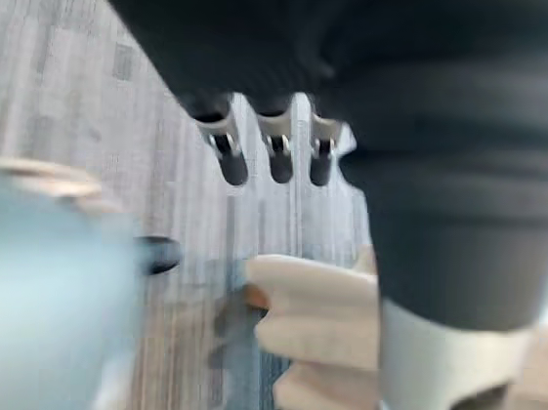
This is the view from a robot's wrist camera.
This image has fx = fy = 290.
Quick sanity check: the spot at (173, 228) more than 900 millimetres out from the camera? True or false? false
How much further from the lens than the spot at (404, 2) is the spot at (144, 389)? Close to 403 millimetres.
Which one is less deep in the scene, the spot at (402, 339) or the spot at (454, 98)? The nearer one is the spot at (454, 98).
